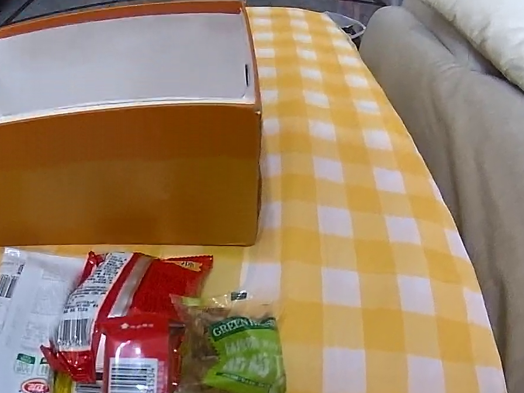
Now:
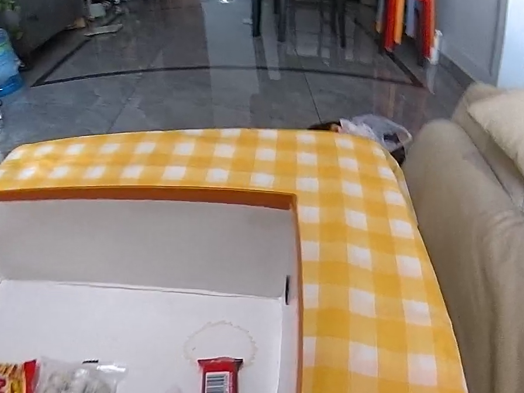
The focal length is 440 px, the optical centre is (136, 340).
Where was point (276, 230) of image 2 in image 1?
[231, 33]
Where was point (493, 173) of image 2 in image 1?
[438, 40]
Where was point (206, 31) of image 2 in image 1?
out of view
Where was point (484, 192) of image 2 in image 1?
[430, 52]
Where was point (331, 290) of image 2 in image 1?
[288, 92]
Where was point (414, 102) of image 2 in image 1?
hidden
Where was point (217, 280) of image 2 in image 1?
[188, 84]
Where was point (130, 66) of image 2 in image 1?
[96, 0]
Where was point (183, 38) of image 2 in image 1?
out of view
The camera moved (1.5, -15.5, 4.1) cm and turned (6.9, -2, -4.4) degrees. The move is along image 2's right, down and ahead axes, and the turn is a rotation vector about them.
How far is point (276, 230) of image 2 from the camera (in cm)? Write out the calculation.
In image 1: (231, 33)
Lens distortion: too large to triangulate
Estimated depth ≈ 31.5 cm
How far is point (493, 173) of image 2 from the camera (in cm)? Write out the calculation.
In image 1: (438, 40)
Lens distortion: too large to triangulate
Estimated depth ≈ 48.5 cm
